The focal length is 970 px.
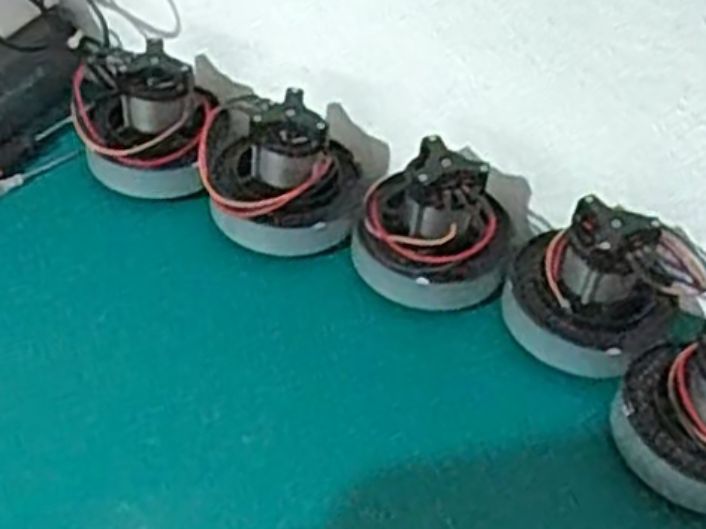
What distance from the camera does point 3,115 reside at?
840 millimetres

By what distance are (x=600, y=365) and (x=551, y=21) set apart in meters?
0.254

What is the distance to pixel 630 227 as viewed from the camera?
71.0 centimetres

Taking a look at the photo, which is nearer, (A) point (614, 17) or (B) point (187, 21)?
(A) point (614, 17)

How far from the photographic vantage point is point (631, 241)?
27.28 inches

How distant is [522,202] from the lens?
81.5cm

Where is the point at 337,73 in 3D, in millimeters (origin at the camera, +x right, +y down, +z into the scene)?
(-14, -164, 835)

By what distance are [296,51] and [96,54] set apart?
181 mm

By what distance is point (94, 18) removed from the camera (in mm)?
875

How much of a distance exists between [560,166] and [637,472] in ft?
0.828

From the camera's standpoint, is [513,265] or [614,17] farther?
[513,265]

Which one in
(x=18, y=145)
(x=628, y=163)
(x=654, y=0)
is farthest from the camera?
(x=18, y=145)

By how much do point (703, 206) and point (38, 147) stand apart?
0.560 m

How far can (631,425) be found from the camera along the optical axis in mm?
681

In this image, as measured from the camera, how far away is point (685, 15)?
2.194 ft

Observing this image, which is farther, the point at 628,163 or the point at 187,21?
the point at 187,21

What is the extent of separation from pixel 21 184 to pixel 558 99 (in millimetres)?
458

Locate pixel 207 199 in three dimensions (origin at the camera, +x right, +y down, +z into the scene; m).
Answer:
(-0.124, -0.055, 0.823)

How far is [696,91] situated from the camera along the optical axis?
699 millimetres

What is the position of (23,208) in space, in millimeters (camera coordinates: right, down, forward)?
(-285, -48, 831)

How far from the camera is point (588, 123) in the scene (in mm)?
751

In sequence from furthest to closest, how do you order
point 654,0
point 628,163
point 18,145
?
point 18,145, point 628,163, point 654,0

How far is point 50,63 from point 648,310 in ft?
1.803
